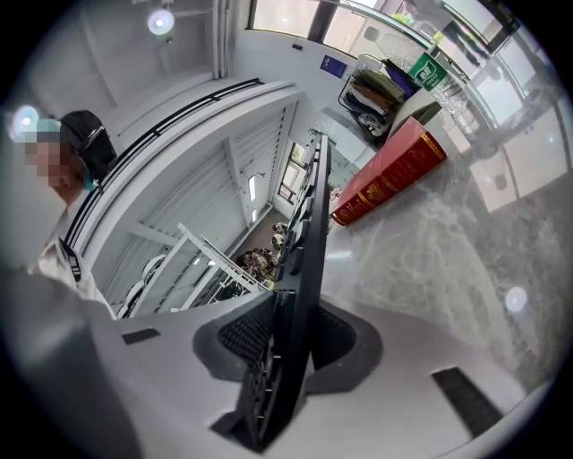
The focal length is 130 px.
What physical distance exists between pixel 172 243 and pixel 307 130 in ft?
12.986

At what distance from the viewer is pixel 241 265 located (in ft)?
7.291

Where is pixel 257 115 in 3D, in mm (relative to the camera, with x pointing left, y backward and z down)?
(508, -1861, -1833)

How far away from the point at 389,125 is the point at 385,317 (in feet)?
8.797

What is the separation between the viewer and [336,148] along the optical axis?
96.85 inches

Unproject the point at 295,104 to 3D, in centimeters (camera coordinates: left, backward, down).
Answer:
(-18.4, -249.8, -277.7)

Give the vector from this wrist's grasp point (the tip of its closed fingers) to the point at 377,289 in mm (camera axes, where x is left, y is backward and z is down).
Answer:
(-106, -19, 18)

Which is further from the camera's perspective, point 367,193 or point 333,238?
point 333,238

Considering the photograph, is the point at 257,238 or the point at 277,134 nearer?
the point at 277,134

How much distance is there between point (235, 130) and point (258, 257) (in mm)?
2052

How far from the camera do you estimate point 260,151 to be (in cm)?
327.4

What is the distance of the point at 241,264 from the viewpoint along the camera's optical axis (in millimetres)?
2224

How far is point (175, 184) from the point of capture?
1.732 m

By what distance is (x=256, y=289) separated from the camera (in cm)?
111.9

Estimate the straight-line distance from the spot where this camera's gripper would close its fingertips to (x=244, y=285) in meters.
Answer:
1.164

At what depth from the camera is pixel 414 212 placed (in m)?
0.144

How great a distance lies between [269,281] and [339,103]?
3458 millimetres

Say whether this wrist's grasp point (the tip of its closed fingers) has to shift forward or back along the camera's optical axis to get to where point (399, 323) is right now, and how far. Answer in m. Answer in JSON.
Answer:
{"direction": "back", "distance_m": 0.029}

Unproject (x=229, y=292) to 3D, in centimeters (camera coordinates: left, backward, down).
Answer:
(57.3, -119.1, 66.5)

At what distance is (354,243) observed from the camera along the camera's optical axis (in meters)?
0.252

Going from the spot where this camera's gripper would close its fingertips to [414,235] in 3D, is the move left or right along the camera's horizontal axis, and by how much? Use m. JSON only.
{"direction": "right", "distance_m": 0.156}

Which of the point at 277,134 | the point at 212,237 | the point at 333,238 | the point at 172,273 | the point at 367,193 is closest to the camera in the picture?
the point at 367,193

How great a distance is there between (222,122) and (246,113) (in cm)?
41.6

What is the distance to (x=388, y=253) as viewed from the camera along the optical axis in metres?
0.149

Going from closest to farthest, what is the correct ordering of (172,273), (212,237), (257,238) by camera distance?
(172,273) < (212,237) < (257,238)

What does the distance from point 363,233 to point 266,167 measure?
14.668 feet

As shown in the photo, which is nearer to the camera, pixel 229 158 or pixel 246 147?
pixel 229 158
